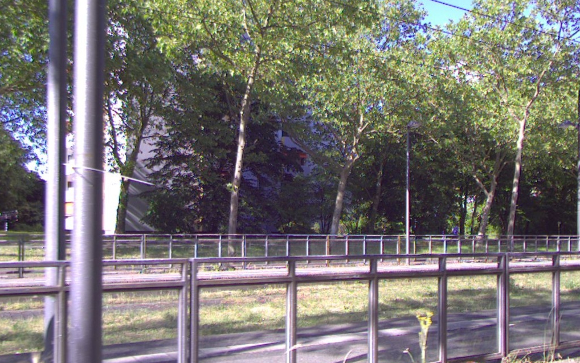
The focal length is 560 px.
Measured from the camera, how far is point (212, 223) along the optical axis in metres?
42.7

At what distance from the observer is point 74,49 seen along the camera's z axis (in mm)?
2283

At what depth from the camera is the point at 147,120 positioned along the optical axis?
132ft

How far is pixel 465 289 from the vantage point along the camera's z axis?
465 inches

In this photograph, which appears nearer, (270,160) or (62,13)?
(62,13)

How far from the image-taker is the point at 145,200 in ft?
156

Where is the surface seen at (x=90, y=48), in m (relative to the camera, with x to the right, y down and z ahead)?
(-0.84, -0.53, 2.37)

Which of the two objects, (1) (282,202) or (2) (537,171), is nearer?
(1) (282,202)

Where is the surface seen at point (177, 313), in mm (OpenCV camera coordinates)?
(-1756, 1980, 8581)

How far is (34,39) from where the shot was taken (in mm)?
3058

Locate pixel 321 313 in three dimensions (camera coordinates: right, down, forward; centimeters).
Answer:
(50, 202, 886)

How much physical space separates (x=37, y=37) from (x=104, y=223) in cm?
4931

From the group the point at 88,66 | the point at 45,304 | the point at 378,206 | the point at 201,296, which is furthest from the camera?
the point at 378,206

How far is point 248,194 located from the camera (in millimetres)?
45527

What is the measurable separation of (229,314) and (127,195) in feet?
130

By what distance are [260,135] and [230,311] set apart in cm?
3370

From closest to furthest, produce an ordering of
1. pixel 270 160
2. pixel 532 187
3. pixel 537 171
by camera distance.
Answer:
pixel 270 160 → pixel 537 171 → pixel 532 187

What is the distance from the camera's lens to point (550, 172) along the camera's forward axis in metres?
49.0

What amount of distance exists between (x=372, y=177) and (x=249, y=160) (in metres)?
16.9

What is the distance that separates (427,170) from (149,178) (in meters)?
24.6

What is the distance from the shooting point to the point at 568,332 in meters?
5.43

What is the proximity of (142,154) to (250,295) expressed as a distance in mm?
39548
